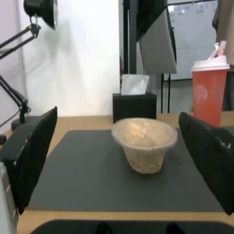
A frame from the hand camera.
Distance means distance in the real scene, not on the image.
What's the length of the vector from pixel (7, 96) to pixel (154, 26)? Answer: Close to 151.2 cm.
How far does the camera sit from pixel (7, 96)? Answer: Depth: 83.0 cm.
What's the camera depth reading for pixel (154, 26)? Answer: Roughly 174.5 cm.
